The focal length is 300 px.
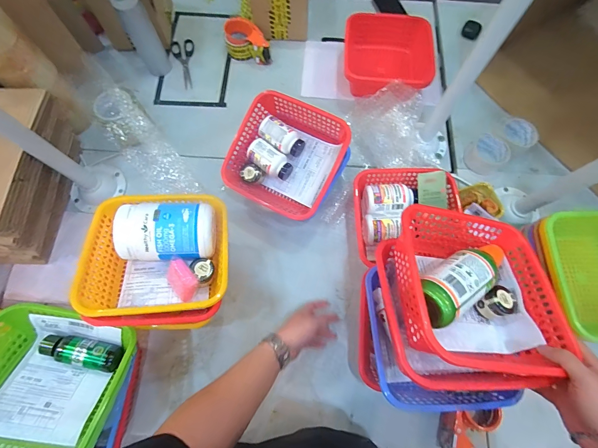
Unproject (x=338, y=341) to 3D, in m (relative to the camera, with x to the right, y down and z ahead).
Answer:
(0.080, 0.242, 0.616)

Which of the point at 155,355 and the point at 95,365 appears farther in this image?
the point at 155,355

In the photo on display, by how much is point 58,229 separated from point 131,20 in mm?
520

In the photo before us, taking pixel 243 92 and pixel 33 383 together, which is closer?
pixel 33 383

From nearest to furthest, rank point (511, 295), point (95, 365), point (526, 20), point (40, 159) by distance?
point (511, 295)
point (95, 365)
point (40, 159)
point (526, 20)

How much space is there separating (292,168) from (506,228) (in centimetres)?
41.6

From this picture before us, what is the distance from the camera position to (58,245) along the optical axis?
26.61 inches

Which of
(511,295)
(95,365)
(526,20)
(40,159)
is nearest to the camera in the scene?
(511,295)

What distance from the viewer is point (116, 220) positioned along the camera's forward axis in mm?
494

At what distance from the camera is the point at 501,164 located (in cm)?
73.9

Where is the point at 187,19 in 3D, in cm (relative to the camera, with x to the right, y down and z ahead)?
(-33.3, -61.1, 89.7)

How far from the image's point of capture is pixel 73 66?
2.469 ft

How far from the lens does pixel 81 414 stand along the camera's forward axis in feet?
1.553

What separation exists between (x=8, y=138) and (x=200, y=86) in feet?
1.531

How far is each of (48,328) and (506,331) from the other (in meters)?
0.739

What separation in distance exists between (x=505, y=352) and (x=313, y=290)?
35.1 cm

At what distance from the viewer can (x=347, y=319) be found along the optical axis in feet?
2.067

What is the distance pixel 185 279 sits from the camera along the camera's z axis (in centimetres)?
50.3

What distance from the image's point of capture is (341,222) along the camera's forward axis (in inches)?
27.70

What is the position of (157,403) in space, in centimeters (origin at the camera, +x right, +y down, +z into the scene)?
(-27.1, 34.4, 57.5)

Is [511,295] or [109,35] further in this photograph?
[109,35]

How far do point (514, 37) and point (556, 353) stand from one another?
88.9cm

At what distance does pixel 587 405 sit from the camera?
0.332m
